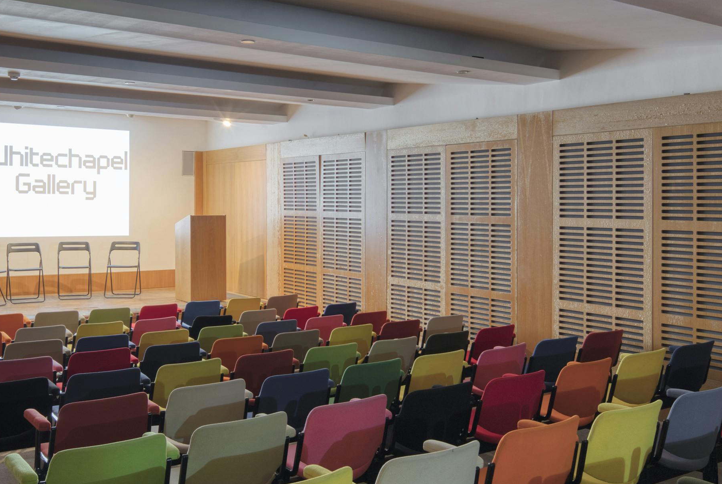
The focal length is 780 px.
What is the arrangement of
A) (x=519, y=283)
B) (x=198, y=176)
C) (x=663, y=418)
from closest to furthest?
(x=663, y=418), (x=519, y=283), (x=198, y=176)

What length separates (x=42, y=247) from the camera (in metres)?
13.1

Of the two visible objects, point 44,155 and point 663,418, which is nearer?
point 663,418

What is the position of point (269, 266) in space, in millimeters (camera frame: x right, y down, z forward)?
(-1500, 382, 12675)

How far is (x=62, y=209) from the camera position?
43.3 feet

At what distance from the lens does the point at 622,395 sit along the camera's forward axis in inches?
202

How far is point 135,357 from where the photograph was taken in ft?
20.4

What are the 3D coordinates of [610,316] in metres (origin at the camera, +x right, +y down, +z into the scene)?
(2.35, 0.69, 7.55)

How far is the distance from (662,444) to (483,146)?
533cm

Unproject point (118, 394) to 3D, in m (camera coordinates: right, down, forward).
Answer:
(-1.43, 0.89, 4.63)

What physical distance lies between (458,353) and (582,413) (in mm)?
895

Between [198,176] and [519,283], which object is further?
[198,176]

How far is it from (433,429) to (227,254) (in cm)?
968

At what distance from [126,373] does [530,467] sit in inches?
102

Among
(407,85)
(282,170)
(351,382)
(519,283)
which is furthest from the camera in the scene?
(282,170)

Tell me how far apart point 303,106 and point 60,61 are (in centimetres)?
494

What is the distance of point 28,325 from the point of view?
7.79 meters

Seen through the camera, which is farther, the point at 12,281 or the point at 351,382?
the point at 12,281

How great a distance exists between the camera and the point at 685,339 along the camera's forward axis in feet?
23.0

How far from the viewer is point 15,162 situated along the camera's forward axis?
12655 millimetres

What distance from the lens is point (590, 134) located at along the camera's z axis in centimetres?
767

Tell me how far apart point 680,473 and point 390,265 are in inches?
242

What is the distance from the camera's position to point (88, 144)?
13.3m
